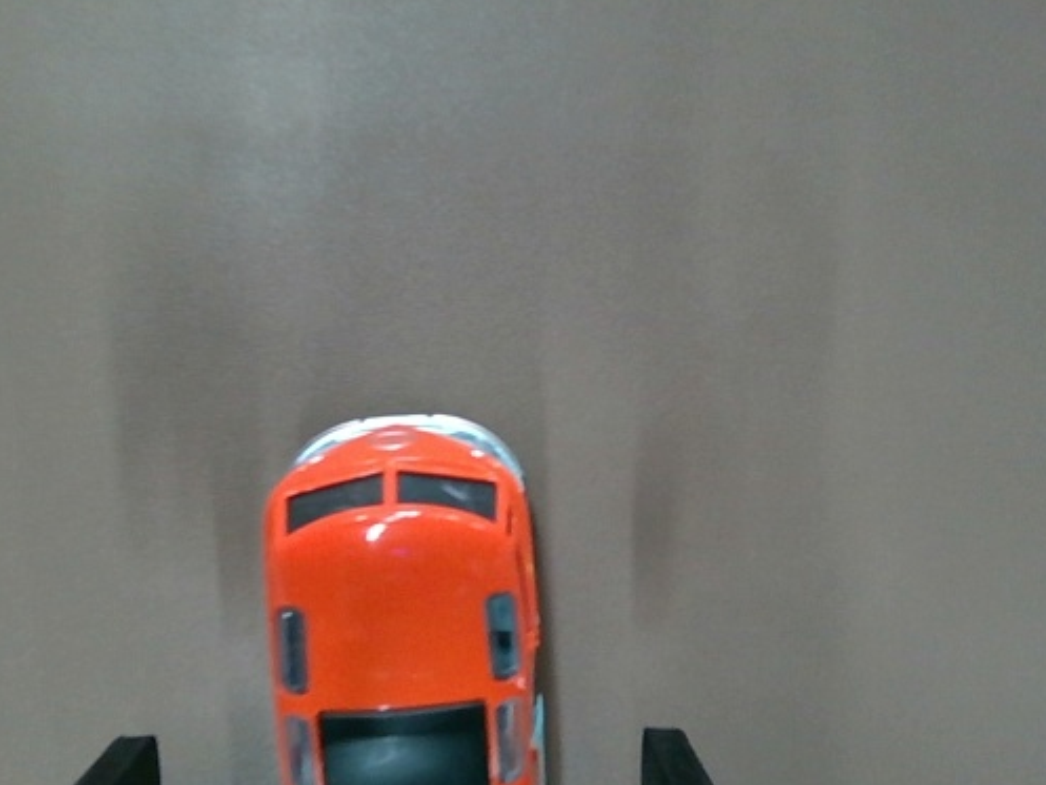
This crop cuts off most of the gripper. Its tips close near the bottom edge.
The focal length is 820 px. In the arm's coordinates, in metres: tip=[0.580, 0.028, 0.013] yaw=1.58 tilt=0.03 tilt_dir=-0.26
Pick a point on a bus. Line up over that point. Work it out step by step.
Bus: at (403, 687)
Where the gripper would land: (405, 748)
Gap right in the picture ~ 0.002 m
Gap up in the picture ~ 0.027 m
Picture right, in the arm's axes = (cos(yaw), sin(yaw)) = (cos(1.58), sin(1.58)) = (-0.009, 1.000)
Picture up, in the arm's axes = (-sin(yaw), cos(yaw)) = (-1.000, -0.009)
Move = gap right * picture right + gap up * picture up = 0.002 * (-0.009, 1.000) + 0.027 * (-1.000, -0.009) = (-0.027, 0.002) m
Target = tip + move = (0.580, 0.028) + (-0.027, 0.002) = (0.553, 0.030) m
Length of the move = sqrt((-0.027)**2 + 0.002**2) = 0.027 m
Already lined up (within 0.02 m)? 0.027 >= 0.02, so no
